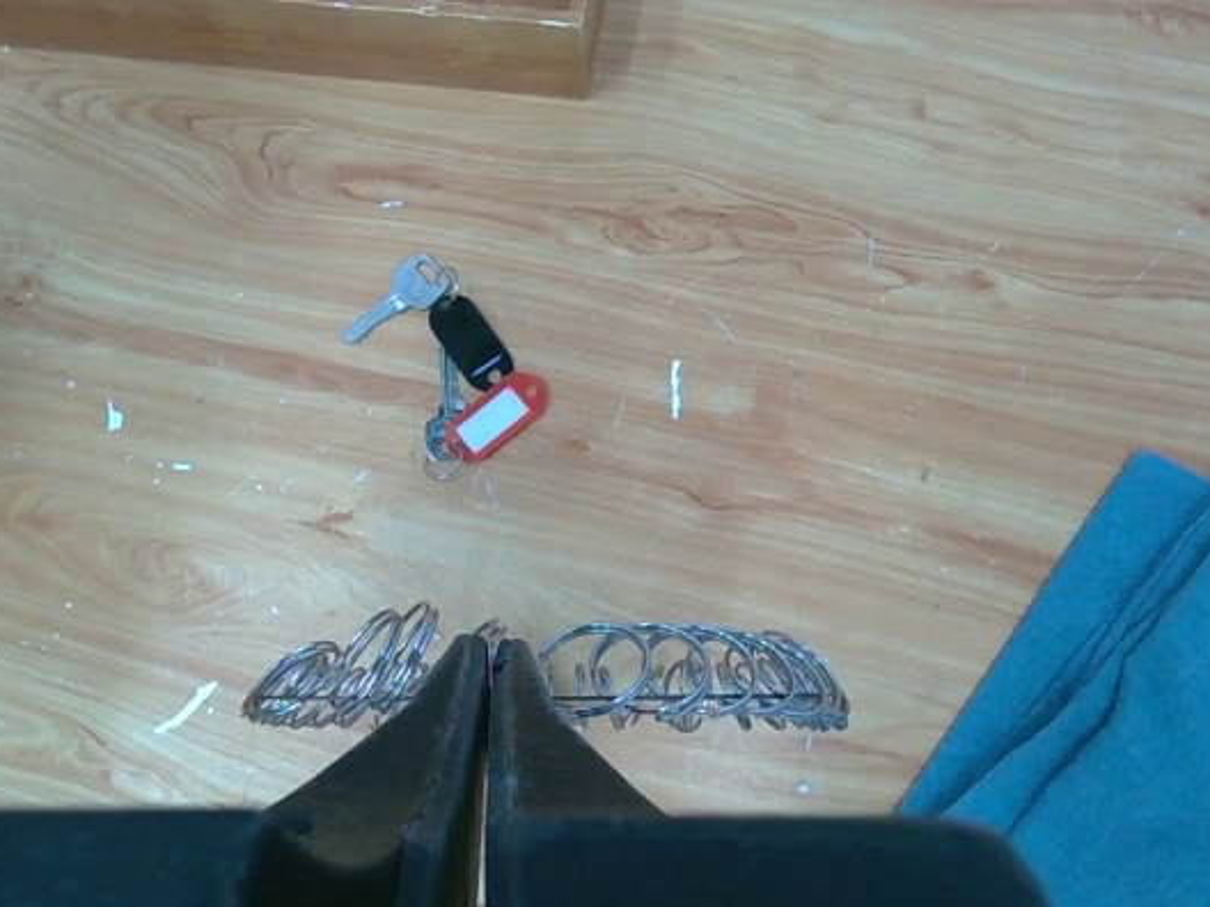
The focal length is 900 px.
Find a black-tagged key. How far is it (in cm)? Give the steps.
Position in the image: (468, 337)
Edges: (442, 303), (497, 379)
Apparent size = sqrt((497 - 442)^2 + (379 - 303)^2) = 94 px
Physical size ≈ 4.2 cm
Depth = focal length * physical size / apparent size = 900 * 4.2 / 94 = 40.2 cm
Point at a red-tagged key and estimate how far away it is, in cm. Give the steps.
Position in the image: (514, 406)
Edges: (457, 450), (542, 381)
Apparent size = sqrt((542 - 457)^2 + (450 - 381)^2) = 109 px
Physical size ≈ 4.7 cm
Depth = focal length * physical size / apparent size = 900 * 4.7 / 109 = 38.8 cm
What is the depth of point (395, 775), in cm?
8.8
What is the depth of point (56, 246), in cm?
42.2
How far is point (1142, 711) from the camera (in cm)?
32.4
